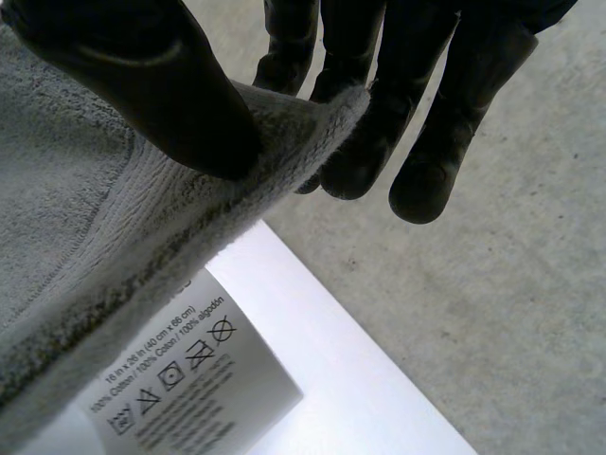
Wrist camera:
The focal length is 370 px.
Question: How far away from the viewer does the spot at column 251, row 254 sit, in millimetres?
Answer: Roughly 641 millimetres

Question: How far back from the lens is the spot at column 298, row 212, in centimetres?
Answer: Roughly 75.1 centimetres

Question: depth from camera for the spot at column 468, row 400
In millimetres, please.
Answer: Roughly 629 millimetres

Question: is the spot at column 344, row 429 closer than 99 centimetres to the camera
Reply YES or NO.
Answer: YES

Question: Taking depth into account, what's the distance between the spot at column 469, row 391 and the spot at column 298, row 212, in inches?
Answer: Roughly 17.3 inches

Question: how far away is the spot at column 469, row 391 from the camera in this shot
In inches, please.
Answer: Roughly 24.7 inches

